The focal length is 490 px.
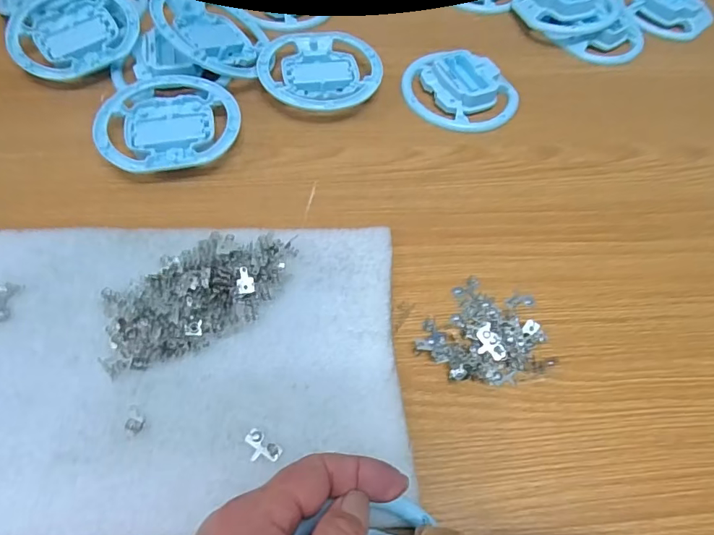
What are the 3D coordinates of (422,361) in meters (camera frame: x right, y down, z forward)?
(0.041, 0.059, 0.303)

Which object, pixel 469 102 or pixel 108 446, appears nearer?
pixel 108 446

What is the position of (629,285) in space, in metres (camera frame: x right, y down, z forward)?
(0.195, 0.013, 0.347)

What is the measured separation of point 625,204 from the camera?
0.388 m

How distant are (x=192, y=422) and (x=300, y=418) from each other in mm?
59

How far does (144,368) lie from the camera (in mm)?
279

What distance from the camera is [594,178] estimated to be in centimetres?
40.1

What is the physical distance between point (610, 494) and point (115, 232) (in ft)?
1.129

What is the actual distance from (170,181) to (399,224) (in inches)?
6.97

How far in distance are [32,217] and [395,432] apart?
11.34 inches

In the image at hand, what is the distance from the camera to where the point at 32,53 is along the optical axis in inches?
16.18

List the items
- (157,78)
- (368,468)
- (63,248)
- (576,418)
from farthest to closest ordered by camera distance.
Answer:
(157,78), (63,248), (576,418), (368,468)

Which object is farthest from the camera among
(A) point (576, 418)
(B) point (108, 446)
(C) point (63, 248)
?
(C) point (63, 248)

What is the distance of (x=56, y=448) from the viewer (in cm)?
25.8

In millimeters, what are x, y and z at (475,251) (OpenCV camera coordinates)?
(85, -11, 349)

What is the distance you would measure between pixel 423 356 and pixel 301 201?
14.8 centimetres

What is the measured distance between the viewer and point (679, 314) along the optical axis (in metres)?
0.341

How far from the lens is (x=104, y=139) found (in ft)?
1.181

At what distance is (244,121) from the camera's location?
40.8 cm

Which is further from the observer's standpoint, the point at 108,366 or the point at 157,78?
the point at 157,78

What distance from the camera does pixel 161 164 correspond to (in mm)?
357

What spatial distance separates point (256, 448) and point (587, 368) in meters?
0.210

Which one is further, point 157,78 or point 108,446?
point 157,78
